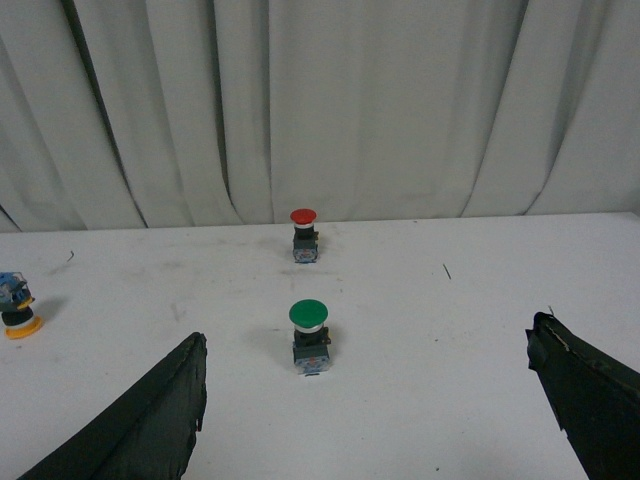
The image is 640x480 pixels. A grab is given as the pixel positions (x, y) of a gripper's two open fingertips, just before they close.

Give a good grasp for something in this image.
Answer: [[280, 336], [338, 332]]

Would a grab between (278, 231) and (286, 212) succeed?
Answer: No

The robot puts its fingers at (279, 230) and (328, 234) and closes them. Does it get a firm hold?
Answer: Yes

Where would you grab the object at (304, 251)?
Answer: [[285, 235], [322, 229]]

